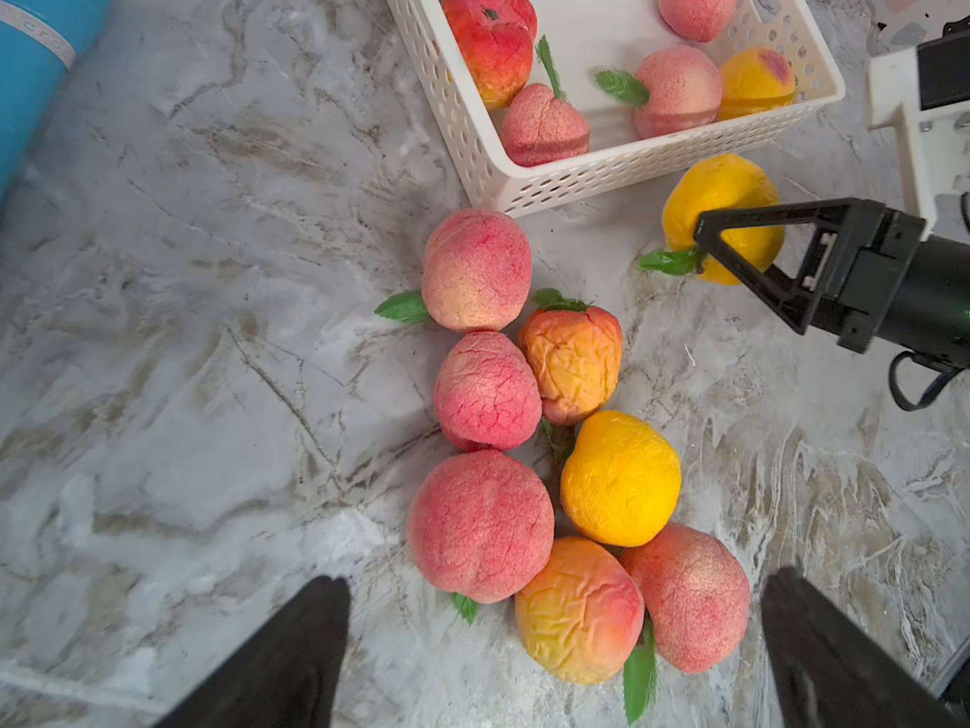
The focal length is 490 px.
- Considering only the speckled pink peach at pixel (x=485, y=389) and the thin green leaf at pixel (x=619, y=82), is the speckled pink peach in the foreground or the background?
- The foreground.
- Using a heat-style depth colormap where near is light and far is dark, would the speckled pink peach or the thin green leaf be the darker patch? Answer the speckled pink peach or the thin green leaf.
- The thin green leaf.
- Camera's-eye view: which sideways move, right or left, would carry the gripper clear of the thin green leaf?
- Left.
